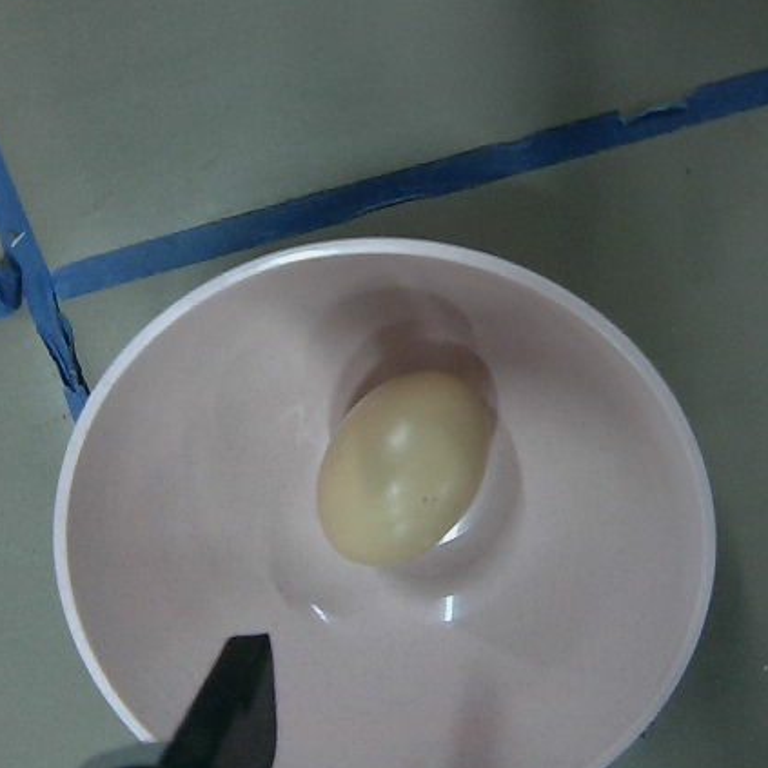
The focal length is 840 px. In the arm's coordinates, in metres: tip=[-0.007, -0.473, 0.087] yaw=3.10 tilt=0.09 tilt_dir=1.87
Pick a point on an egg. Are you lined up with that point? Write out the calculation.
Egg: at (403, 465)
Where the gripper would land: (493, 485)
Offset right in the image: about -0.025 m
Offset up in the image: about 0.017 m
Image right, in the arm's axes = (cos(yaw), sin(yaw)) = (cos(3.10), sin(3.10)) = (-0.999, 0.042)
Image up, in the arm's axes = (-sin(yaw), cos(yaw)) = (-0.042, -0.999)
Move = offset right * image right + offset up * image up = -0.025 * (-0.999, 0.042) + 0.017 * (-0.042, -0.999) = (0.024, -0.018) m
New position = tip + move = (-0.007, -0.473) + (0.024, -0.018) = (0.017, -0.491) m
Length of the move = sqrt(0.024^2 + (-0.018)^2) = 0.030 m
Lined up (within 0.02 m)? 0.030 >= 0.02, so no
